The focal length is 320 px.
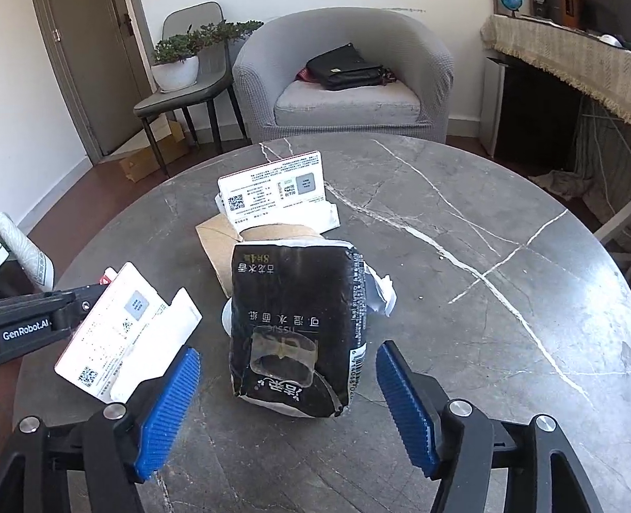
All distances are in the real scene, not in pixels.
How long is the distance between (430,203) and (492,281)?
0.09 metres

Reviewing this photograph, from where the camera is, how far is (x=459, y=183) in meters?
0.26

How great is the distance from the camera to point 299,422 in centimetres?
13.5

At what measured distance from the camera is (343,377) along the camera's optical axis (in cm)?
11.7

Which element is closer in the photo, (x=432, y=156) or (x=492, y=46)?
(x=432, y=156)

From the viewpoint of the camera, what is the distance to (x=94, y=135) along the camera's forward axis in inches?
71.22

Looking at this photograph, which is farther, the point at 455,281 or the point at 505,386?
the point at 455,281

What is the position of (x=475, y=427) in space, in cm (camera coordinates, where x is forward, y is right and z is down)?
(6.5, 4.2, 4.3)

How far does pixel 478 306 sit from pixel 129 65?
9.548ft

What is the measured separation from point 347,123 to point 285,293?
37.22 inches

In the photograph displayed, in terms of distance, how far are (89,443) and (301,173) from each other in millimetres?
204

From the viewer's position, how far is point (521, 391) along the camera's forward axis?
0.13m

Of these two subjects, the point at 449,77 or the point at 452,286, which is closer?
the point at 452,286

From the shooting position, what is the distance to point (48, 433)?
0.174ft

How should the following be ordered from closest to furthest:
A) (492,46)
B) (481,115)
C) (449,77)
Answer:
(449,77) < (492,46) < (481,115)

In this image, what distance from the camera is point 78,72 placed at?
4.915 ft

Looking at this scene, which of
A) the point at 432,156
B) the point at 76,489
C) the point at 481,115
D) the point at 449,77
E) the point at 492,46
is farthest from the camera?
the point at 481,115

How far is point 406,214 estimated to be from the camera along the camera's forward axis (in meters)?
0.24

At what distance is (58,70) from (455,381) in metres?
2.56

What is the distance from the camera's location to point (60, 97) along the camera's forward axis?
1.45 meters

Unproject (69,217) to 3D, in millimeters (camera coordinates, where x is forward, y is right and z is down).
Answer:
(1374, -1364, -229)

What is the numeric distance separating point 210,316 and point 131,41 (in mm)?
2917

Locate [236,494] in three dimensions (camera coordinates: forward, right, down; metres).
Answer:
(0.109, -0.033, 0.106)
